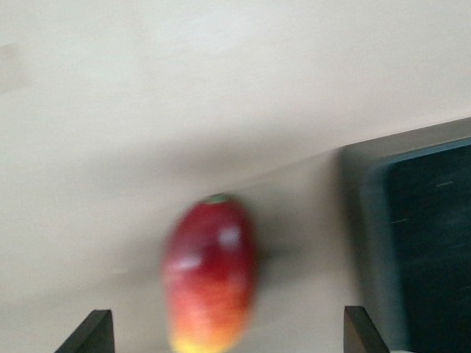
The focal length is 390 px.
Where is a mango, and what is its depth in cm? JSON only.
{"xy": [210, 276], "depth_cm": 25.8}
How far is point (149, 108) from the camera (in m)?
0.29
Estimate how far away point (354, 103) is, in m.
0.30
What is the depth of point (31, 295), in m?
0.30
